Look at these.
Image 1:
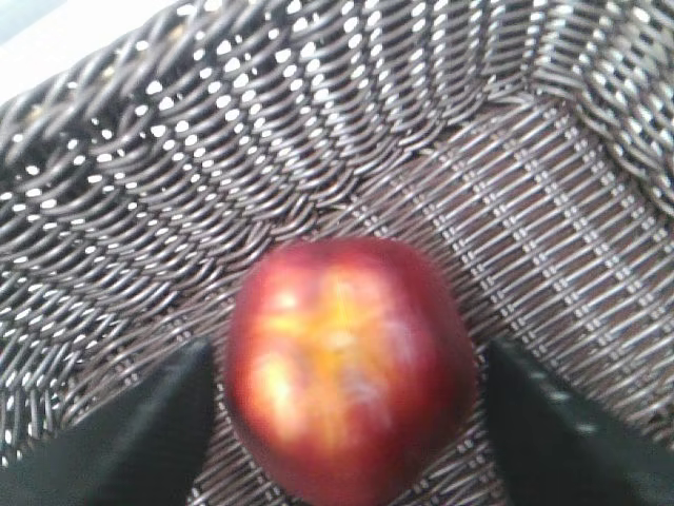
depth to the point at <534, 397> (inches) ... 3.7
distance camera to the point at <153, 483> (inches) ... 3.4
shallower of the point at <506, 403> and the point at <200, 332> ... point at <506, 403>
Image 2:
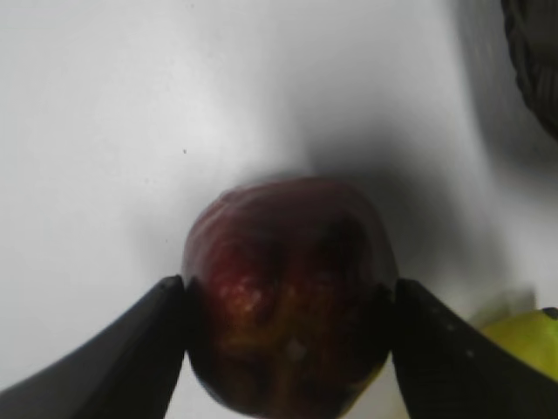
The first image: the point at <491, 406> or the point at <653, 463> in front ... point at <653, 463>
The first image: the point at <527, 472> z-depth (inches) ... 3.8
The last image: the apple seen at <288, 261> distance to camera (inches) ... 3.8
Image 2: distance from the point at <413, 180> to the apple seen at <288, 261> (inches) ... 3.2
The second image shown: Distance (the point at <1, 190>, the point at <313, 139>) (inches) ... 4.9
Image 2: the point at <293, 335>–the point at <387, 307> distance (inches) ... 1.2
